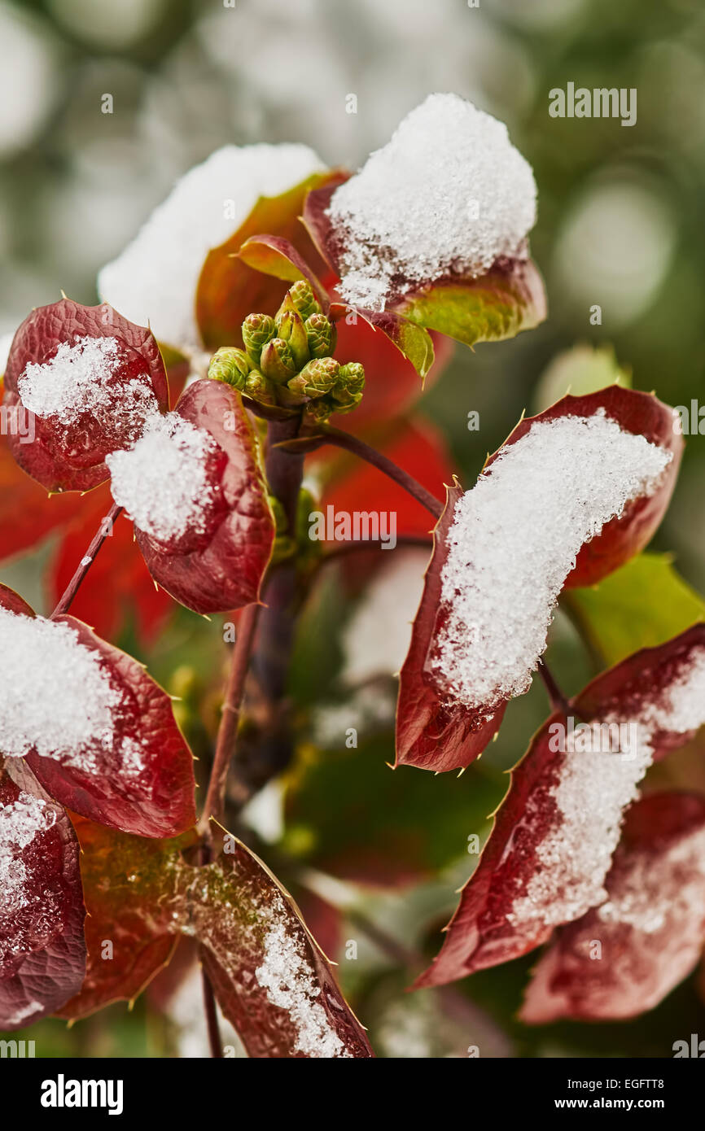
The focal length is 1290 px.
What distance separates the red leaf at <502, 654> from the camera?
145 millimetres

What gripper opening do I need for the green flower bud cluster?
17 millimetres

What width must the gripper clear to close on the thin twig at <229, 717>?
2 millimetres

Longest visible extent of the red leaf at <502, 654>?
51 millimetres

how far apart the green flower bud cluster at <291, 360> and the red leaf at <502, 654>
43 millimetres

